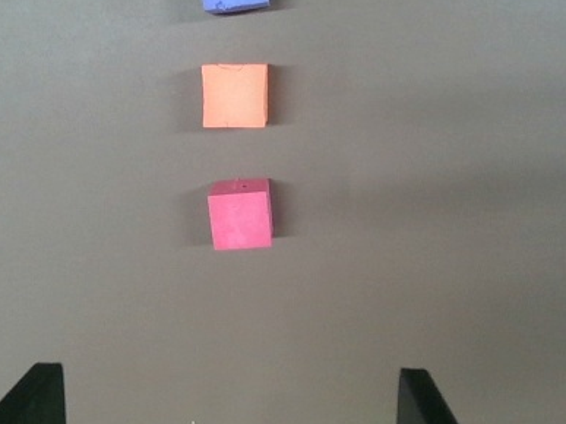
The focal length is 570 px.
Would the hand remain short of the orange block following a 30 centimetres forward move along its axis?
yes

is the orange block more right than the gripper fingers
no

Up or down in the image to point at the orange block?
up

